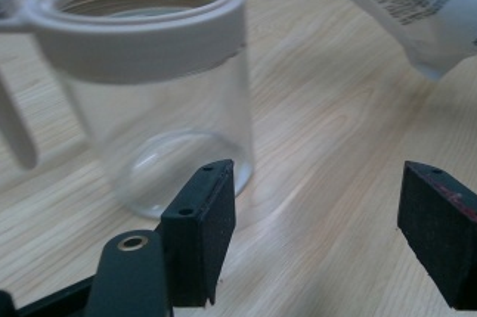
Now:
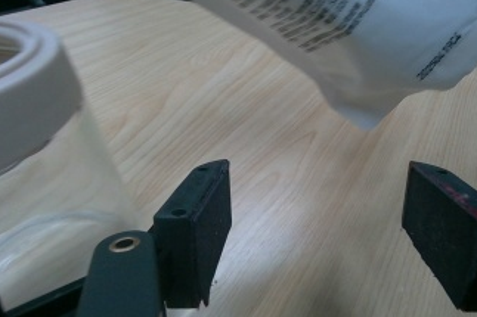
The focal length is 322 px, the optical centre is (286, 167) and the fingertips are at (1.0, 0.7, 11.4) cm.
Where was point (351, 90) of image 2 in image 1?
[427, 52]
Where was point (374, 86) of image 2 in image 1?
[443, 49]
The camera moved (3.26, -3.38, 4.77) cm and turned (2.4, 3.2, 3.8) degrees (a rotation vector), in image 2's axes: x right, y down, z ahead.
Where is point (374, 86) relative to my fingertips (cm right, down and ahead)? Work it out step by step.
In image 1: (443, 49)
Lens distortion: small
With the camera's turn undone = (443, 49) rotated by (-2.4, -3.2, -3.8) degrees = (412, 58)
Shift in x = 412 - 374 = 38 px
Pixels from centre = 412 - 286 = 126 px
Depth = (focal length · move right - pixels from centre · move ahead) / shift = (322 · 3.26 - 126 · 4.77) / 38 = (1049.72 - 601.02) / 38 = 448.7 / 38 = 11.8 cm
Right of the camera = (x - centre x) · depth / focal length = (374 - 286) · 11.8 / 322 = 3.2 cm
Down from the camera = (y - centre y) · depth / focal length = (86 - 167) · 11.8 / 322 = -3.0 cm
Offset = (right, down, depth) - fingertips = (3.2, -3.0, 11.8) - (1.0, 0.7, 11.4) = (2.2, -3.7, 0.4) cm
Between the fingers? no
